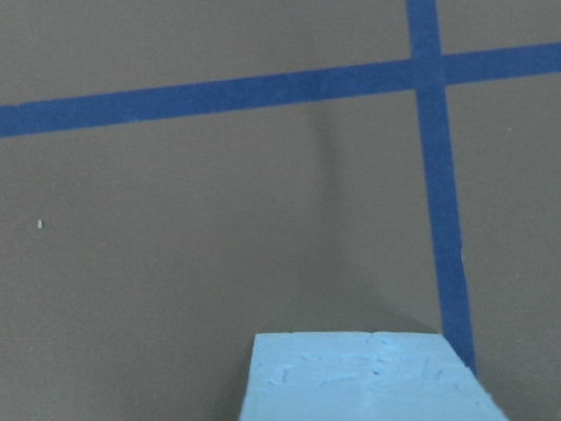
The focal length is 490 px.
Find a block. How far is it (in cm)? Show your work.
Location: (314, 380)
Edges: (248, 379), (476, 379)
Size in pixels = 476 - 248 = 228 px
Real size ≈ 6.1 cm
Distance = focal length · real size / size in pixels = 490 · 6.1 / 228 = 13.1 cm
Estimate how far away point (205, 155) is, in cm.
15.9
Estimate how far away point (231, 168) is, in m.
0.159
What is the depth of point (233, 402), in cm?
16.3
